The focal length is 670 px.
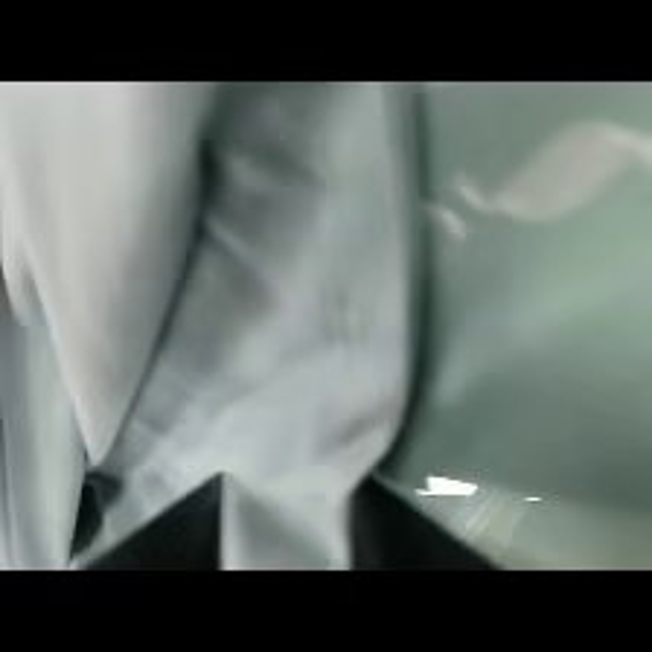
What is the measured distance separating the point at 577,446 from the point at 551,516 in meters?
0.022

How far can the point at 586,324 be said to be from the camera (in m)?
0.118

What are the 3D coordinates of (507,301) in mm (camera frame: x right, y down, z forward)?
(41, -11, 123)

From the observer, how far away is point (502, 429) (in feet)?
0.460

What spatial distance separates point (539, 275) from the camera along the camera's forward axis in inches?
4.66

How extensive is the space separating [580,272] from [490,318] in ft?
0.061

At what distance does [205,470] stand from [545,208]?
15.1 cm

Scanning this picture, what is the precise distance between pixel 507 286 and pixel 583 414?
2.9 cm

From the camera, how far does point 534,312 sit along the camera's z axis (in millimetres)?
121

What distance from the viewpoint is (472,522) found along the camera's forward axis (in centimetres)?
16.3

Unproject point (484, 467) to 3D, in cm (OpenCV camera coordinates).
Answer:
(4.5, 2.4, 15.0)

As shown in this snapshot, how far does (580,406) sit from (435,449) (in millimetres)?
40

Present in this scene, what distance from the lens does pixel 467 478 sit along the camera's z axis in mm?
156

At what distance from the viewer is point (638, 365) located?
0.116m

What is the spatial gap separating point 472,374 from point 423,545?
38mm

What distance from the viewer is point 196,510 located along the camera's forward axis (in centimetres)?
16.3

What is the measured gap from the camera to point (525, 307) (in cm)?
12.1

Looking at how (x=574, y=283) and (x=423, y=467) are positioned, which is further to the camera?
(x=423, y=467)

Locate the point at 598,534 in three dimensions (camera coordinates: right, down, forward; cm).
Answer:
(6.7, 3.6, 14.2)
